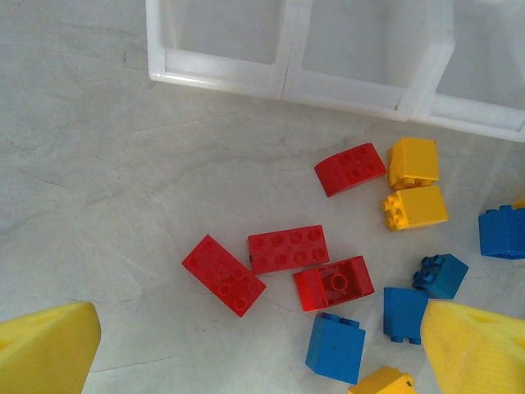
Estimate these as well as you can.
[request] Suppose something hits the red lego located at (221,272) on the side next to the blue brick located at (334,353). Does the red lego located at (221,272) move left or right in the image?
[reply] left
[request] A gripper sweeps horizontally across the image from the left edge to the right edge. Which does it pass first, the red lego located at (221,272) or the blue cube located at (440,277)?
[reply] the red lego
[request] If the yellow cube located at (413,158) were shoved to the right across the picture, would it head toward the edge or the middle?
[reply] the edge
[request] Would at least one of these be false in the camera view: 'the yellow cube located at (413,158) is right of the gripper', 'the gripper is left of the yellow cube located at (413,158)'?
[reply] no
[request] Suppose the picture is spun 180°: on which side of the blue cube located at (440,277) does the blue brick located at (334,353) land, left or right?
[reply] right
